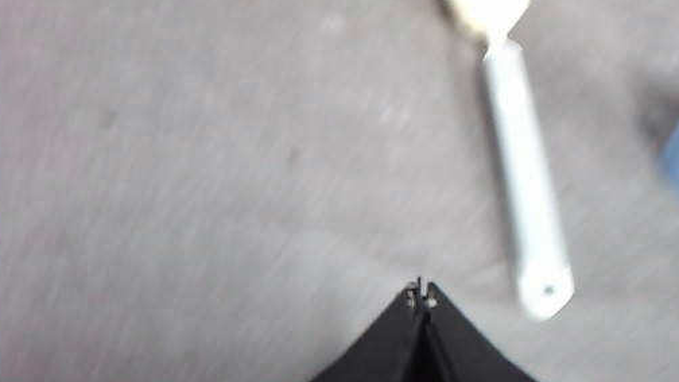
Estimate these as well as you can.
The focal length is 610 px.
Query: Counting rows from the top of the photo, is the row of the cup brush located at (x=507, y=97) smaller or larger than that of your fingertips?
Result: smaller
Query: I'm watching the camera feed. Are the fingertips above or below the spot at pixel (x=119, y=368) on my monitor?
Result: above
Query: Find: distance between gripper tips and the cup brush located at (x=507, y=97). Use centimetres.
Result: 20.6
